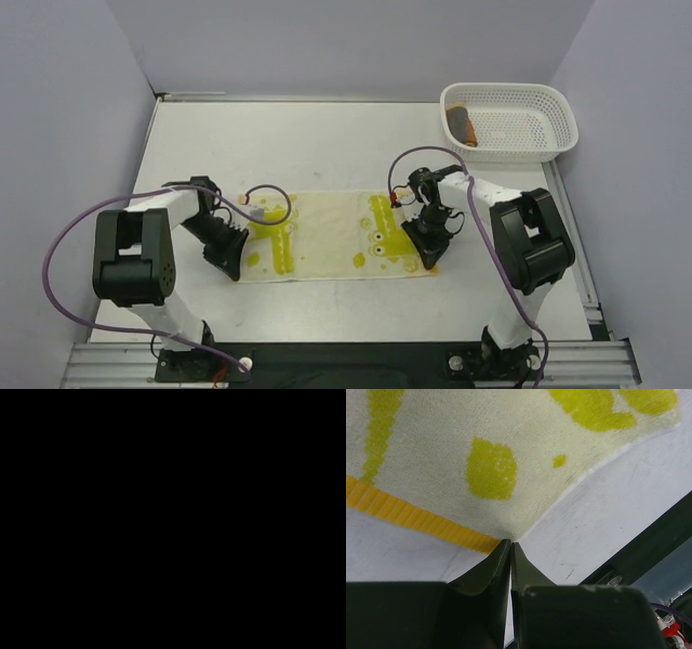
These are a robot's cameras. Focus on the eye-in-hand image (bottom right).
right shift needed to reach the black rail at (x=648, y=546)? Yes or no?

Yes.

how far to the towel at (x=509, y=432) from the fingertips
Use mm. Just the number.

75

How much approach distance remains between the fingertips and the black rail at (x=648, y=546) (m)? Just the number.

0.072

